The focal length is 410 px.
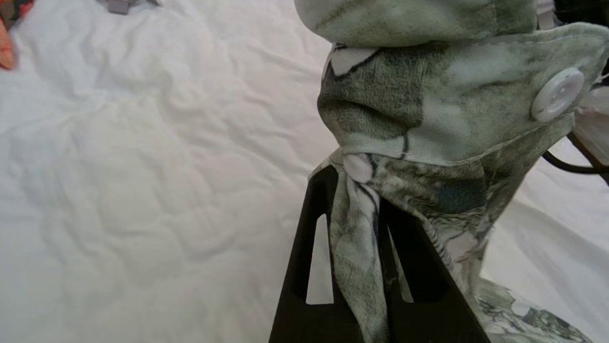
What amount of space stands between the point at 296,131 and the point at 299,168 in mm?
65

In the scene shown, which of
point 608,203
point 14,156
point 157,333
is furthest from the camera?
point 608,203

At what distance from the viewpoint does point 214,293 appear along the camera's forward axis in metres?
0.445

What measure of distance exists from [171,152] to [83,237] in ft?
0.481

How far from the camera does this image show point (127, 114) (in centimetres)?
56.0

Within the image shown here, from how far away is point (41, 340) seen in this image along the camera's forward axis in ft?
1.326

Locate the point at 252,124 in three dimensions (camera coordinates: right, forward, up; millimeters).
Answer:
(-74, 584, 65)

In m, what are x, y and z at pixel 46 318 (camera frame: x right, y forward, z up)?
(-0.266, 0.415, -0.151)

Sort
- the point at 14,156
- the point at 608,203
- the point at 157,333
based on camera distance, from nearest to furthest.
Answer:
the point at 157,333 → the point at 14,156 → the point at 608,203

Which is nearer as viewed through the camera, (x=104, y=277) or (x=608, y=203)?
(x=104, y=277)

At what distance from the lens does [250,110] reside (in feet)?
1.975

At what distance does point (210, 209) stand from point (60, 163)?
7.49 inches

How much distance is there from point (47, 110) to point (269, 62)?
316 millimetres

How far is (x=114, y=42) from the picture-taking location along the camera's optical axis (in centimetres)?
62.9

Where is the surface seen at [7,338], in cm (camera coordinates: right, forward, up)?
(-29.7, 40.3, -16.8)

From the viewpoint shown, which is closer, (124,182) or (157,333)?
(157,333)

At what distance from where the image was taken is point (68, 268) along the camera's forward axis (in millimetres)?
440

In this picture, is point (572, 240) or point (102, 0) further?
point (102, 0)

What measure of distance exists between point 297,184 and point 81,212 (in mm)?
256

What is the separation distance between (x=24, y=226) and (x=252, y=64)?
0.380 meters

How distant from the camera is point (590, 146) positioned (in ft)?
3.608

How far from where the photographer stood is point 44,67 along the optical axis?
58.3 cm

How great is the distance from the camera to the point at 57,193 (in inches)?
18.99
